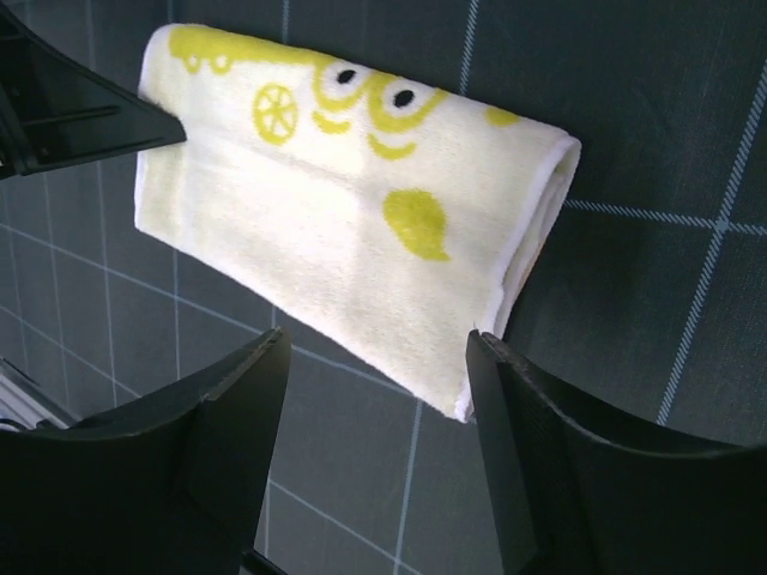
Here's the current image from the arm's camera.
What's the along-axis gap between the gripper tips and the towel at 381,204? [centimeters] 8.2 centimeters
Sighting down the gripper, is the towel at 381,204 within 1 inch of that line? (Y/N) Y
